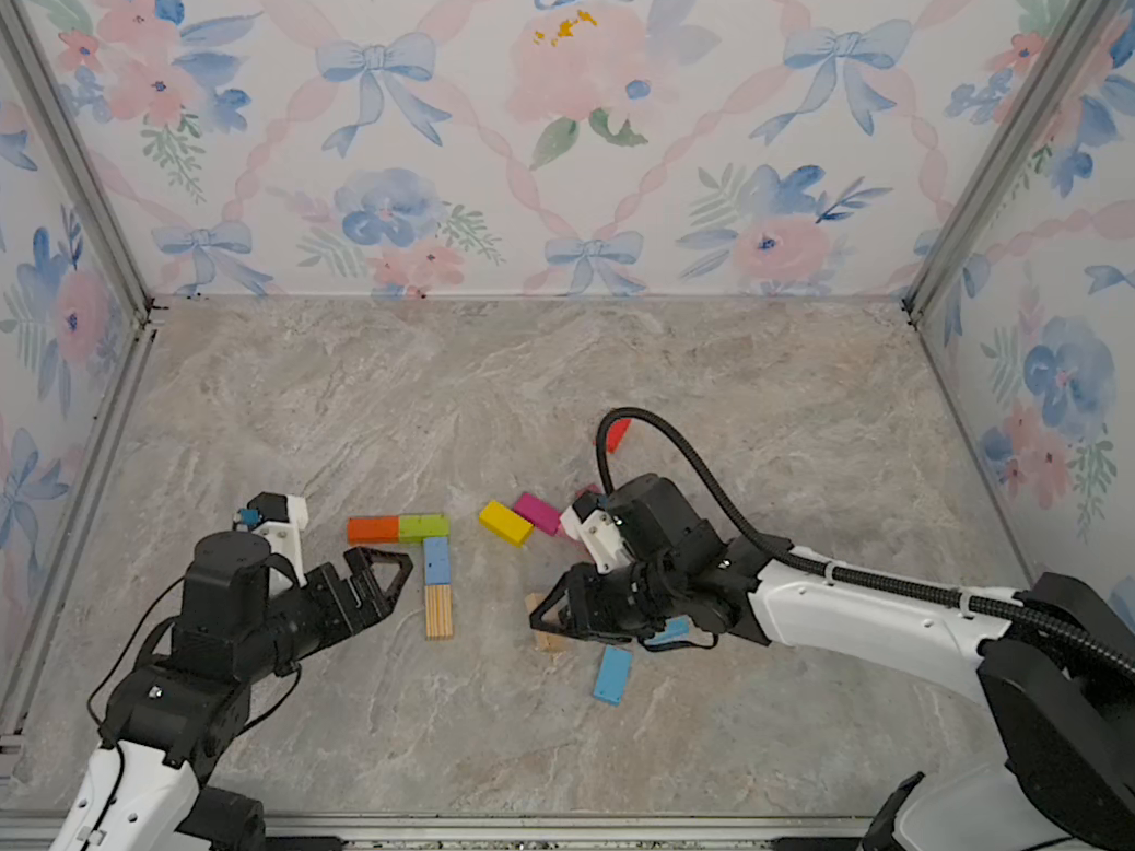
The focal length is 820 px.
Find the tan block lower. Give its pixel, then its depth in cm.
(437, 598), 92.3 cm
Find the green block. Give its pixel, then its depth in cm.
(412, 527), 98.2 cm
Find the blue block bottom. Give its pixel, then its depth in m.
(618, 666), 0.884 m
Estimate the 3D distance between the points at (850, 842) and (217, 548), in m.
0.653
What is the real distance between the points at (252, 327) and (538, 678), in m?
0.656
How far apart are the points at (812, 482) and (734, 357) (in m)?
0.218
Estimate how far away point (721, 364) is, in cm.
117.1
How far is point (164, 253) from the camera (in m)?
1.206
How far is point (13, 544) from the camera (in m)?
0.951
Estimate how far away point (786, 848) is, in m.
0.776
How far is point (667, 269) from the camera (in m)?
1.237
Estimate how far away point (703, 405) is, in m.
1.122
